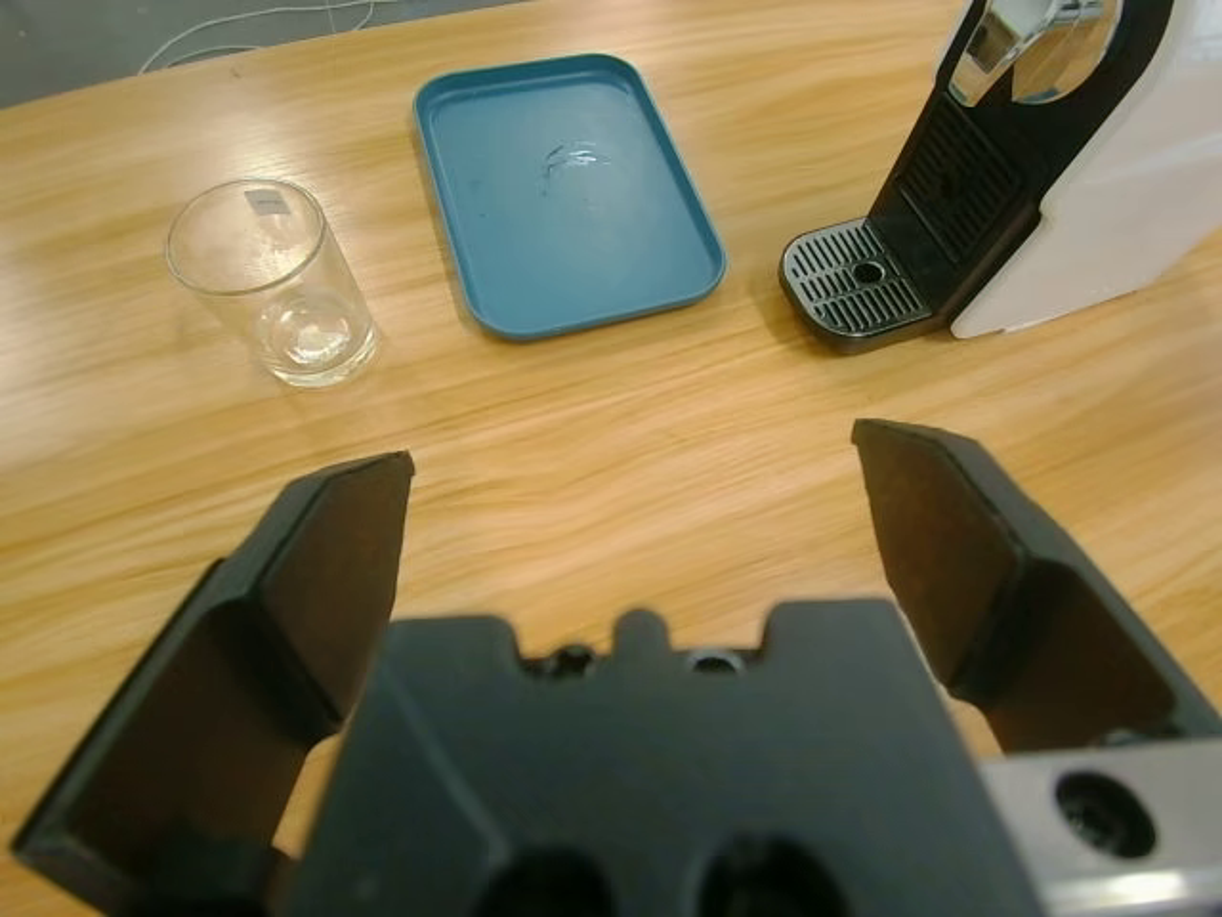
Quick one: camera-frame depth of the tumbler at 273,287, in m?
0.253 m

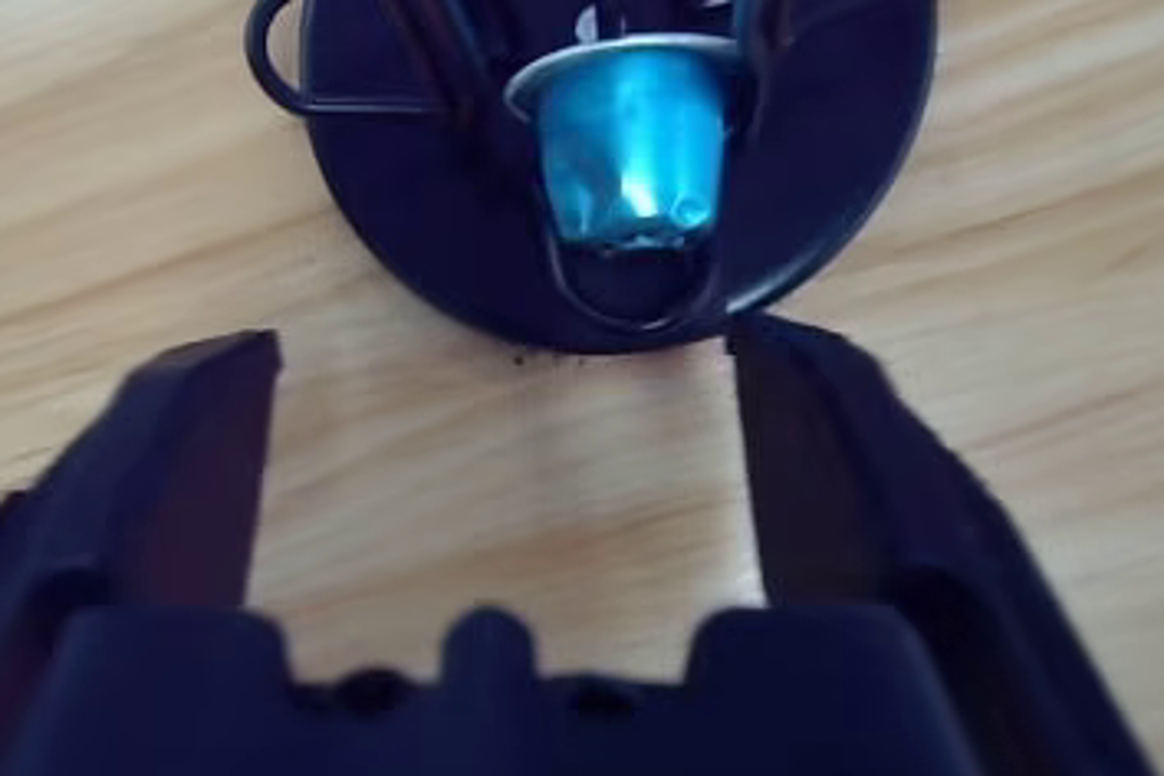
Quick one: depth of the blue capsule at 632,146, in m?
0.137 m

